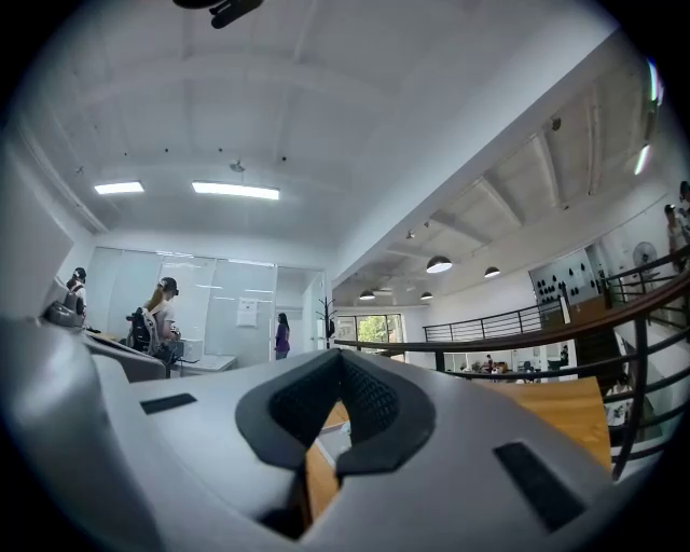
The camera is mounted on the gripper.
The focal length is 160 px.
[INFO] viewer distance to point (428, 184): 1.267 metres
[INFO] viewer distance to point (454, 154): 0.988 metres
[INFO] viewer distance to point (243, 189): 1.816 metres
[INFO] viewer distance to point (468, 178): 1.029 metres
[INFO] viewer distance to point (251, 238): 2.976 metres
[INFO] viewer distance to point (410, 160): 1.495 metres
